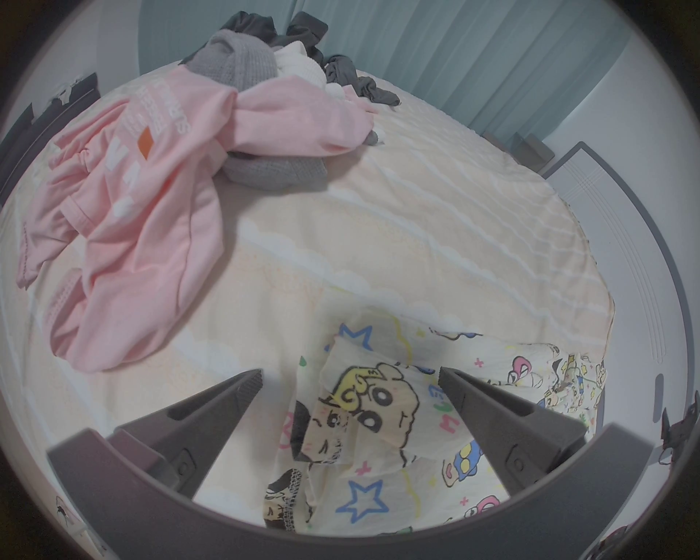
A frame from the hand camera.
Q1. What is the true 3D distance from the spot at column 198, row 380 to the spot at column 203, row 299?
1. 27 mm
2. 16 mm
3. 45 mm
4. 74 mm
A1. 3.

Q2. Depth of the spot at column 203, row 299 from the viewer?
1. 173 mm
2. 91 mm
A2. 2.

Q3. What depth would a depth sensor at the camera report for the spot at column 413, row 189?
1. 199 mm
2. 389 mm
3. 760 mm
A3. 1.

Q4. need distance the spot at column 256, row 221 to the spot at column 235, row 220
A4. 15 mm

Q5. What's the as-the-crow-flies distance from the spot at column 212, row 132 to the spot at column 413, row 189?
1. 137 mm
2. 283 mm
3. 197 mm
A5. 3.

